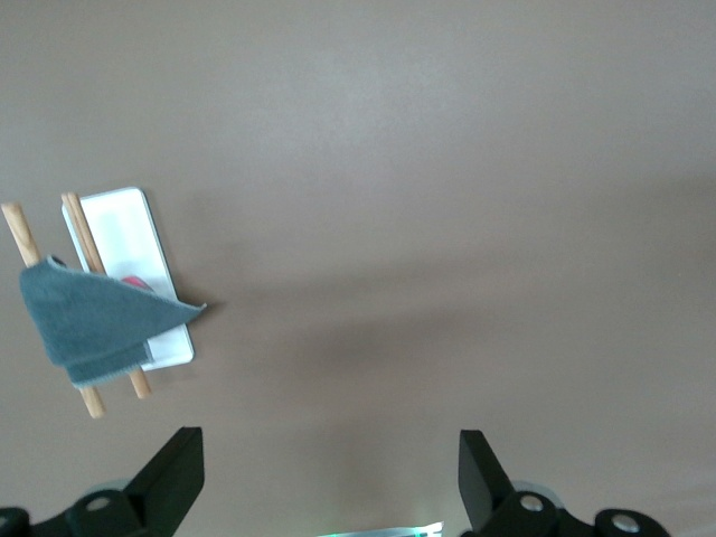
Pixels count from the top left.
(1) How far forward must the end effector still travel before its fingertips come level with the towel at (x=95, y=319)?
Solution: 30.4 cm more.
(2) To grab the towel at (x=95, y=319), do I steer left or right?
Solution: Left, judging by the image.
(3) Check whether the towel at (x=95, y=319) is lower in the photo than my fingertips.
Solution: No.
